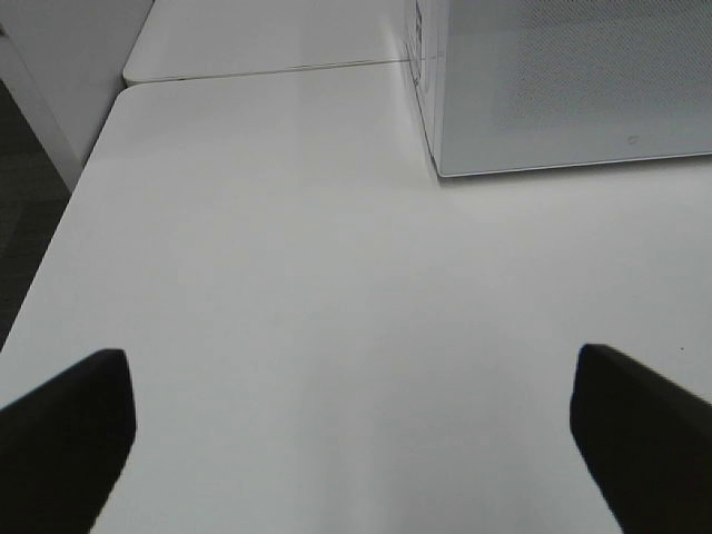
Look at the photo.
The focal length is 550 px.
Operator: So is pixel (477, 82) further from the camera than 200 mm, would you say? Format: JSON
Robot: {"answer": true}
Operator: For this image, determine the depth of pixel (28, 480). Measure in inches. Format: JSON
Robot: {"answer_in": 3.3}
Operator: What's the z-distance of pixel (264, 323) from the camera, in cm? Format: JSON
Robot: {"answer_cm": 43.8}
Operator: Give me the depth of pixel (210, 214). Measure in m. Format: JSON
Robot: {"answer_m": 0.530}
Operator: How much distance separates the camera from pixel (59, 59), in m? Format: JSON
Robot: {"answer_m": 0.574}
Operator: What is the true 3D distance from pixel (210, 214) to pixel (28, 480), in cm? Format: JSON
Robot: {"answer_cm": 45.9}
